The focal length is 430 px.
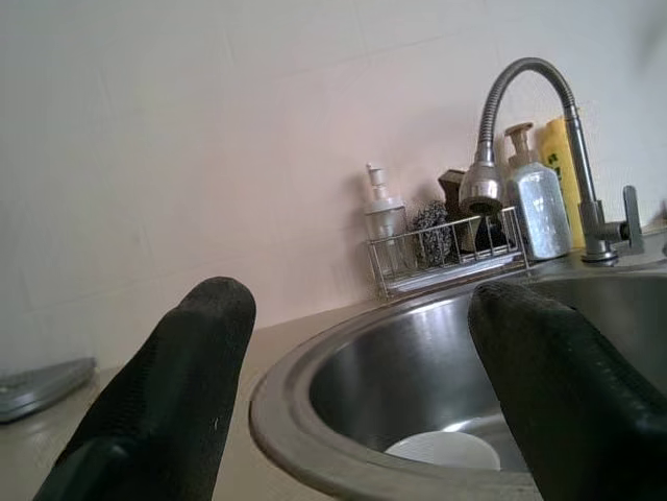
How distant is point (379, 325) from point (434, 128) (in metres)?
0.310

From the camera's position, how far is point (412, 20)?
627 millimetres

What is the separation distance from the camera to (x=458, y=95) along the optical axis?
2.066ft

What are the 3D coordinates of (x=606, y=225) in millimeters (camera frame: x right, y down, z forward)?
(327, -29, 518)

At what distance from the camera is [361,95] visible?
0.621 metres

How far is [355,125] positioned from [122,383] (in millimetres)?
596

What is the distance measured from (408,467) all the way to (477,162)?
0.293 meters

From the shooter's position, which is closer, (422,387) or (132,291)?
(422,387)

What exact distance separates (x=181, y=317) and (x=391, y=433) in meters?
0.420

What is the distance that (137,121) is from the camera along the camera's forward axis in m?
0.598

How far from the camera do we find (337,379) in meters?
0.422

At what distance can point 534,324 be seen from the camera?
76mm

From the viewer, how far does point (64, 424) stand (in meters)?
0.413

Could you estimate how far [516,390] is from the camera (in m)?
0.081

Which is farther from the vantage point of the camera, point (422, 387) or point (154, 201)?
point (154, 201)

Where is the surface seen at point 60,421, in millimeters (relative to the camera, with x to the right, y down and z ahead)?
(-282, 173, 426)
